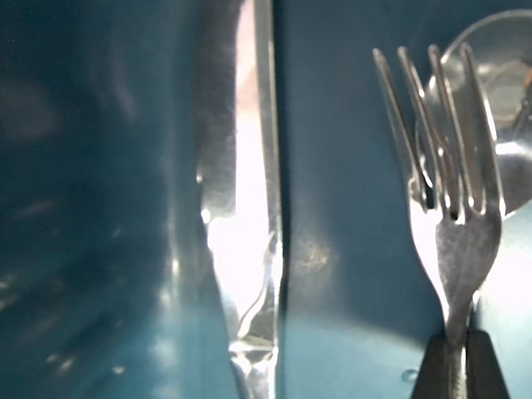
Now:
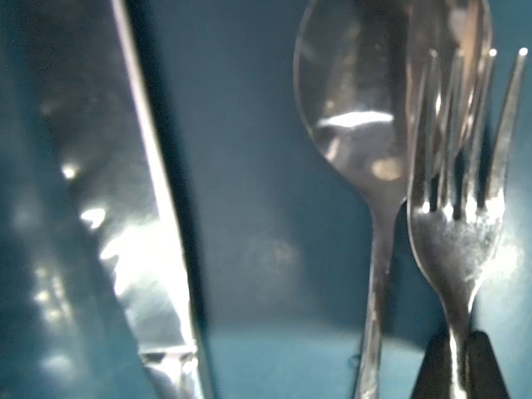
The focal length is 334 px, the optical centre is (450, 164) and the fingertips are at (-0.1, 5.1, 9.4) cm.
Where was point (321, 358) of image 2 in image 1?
[378, 369]
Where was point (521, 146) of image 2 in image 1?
out of view
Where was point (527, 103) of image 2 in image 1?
out of view
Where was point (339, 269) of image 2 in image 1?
[406, 286]
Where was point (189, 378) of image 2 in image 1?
[262, 375]
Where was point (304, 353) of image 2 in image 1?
[364, 362]
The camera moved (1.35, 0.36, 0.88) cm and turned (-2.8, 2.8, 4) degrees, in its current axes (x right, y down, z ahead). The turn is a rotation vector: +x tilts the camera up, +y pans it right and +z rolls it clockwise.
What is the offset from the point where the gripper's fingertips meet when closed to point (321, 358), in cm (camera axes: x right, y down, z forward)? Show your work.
Same point in image 1: (378, 369)
Lens distortion: small
With the camera's turn undone = (378, 369) rotated by (2.8, -2.8, -4) degrees = (377, 354)
Parallax in x = 377 - 321 = 56 px
Pixels from centre = 377 - 450 = -73 px
Depth = (focal length · move right - pixels from centre · move ahead) / parallax = (334 · 1.35 - (-73) · 0.88) / 56 = (450.9 - (-64.24)) / 56 = 515.14 / 56 = 9.2 cm
Right of the camera ≈ -3.6 cm
Down from the camera ≈ 5.0 cm
Offset = (right, down, depth) - fingertips = (-3.6, 5.0, 9.2) - (-0.1, 5.1, 9.4) = (-3.5, -0.1, -0.2) cm
Between the fingers? maybe
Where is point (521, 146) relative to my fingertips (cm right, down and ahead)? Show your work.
Same point in image 1: out of view, so can't triangulate
Depth ≈ 8.0 cm
Right of the camera = (x - centre x) · depth / focal length = (521 - 450) · 8.0 / 334 = 1.7 cm
Down from the camera = (y - centre y) · depth / focal length = (146 - 164) · 8.0 / 334 = -0.4 cm
Offset = (right, down, depth) - fingertips = (1.7, -0.4, 8.0) - (-0.1, 5.1, 9.4) = (1.8, -5.5, -1.4) cm
Between the fingers? no
